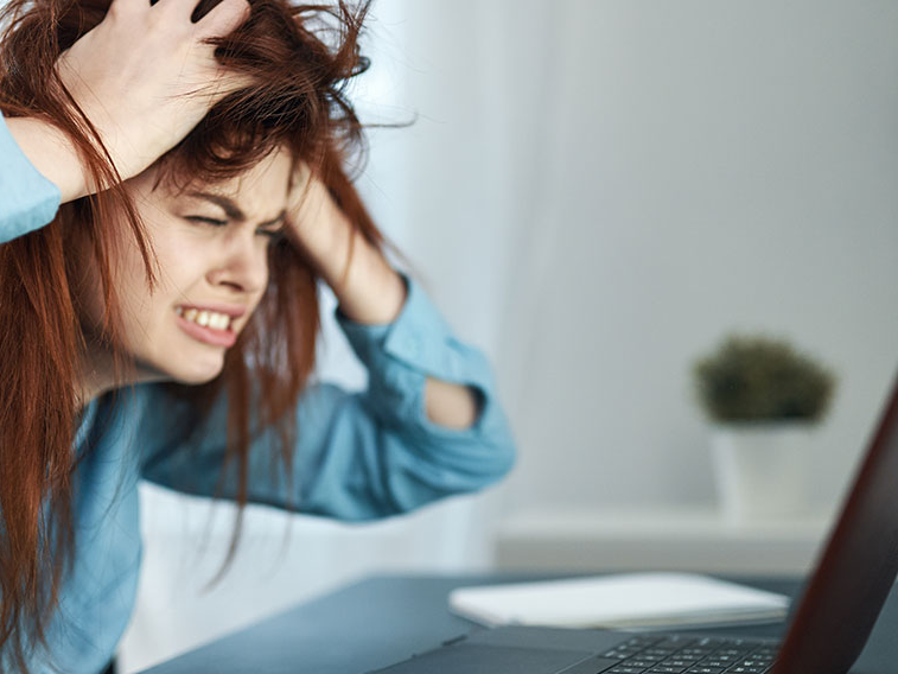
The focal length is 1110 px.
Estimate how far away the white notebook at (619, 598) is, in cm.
94.6
